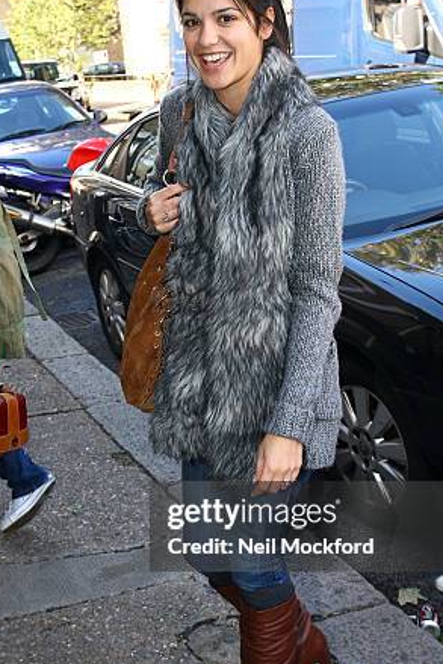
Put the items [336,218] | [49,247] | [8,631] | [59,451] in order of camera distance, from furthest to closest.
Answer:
[49,247], [59,451], [8,631], [336,218]

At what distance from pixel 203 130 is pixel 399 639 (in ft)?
5.70

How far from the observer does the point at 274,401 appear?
237 centimetres

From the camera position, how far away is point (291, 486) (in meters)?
2.53

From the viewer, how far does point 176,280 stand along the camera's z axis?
245 cm

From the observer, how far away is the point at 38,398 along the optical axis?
19.2 ft

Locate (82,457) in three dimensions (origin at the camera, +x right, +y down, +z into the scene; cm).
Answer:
(-63, 57, 493)

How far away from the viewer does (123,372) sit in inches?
104

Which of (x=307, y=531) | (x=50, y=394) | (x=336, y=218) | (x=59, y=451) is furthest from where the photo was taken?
(x=50, y=394)

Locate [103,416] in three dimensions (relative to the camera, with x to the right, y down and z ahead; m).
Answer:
(-0.59, 0.42, 5.43)

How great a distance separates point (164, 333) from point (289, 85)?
24.8 inches

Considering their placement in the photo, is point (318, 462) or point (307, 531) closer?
point (318, 462)

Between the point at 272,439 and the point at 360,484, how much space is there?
1.85 m

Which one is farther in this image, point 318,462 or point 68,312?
point 68,312

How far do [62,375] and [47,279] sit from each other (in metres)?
3.45

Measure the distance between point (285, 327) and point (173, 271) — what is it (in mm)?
308

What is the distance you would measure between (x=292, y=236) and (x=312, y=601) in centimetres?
167

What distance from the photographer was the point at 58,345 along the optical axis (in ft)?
22.5

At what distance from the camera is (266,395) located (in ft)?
7.77

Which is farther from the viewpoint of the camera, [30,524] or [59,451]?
[59,451]

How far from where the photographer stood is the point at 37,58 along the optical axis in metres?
57.8

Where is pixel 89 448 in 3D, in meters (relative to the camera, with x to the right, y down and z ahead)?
(-0.61, 0.54, 5.03)

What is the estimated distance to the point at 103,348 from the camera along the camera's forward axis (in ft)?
23.6
